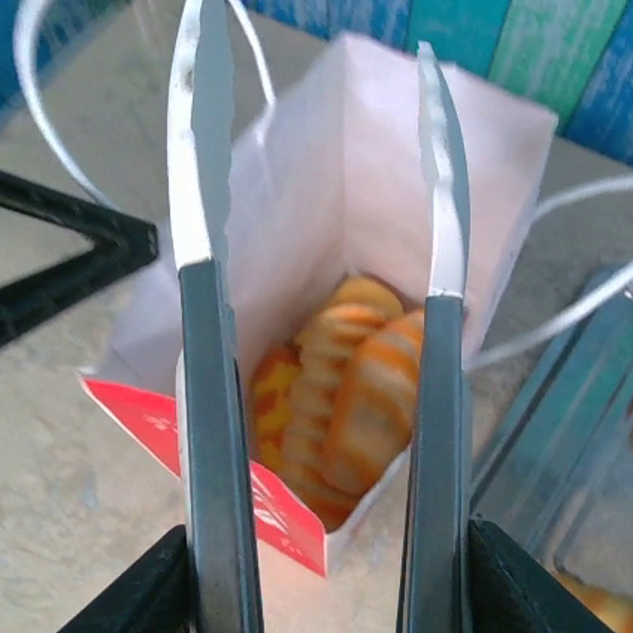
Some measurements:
Prompt: If the gripper picked up the grey metal tray @ (593, 448), would it bring it closer to the camera or farther from the camera to place it at the small upright white paper bag @ (503, 164)?
Response: closer

Prompt: Judging by the photo, are the gripper fingertips left of the small upright white paper bag @ (503, 164) or right of it?
Response: left

Prompt: Toward which side of the image, left or right, must the grey metal tray @ (593, 448) move to be horizontally centred?
Response: left

Prompt: If the robot picked up the grey metal tray @ (593, 448), which way would it have to carry it in the image to reach the small upright white paper bag @ (503, 164), down or up?
Response: up

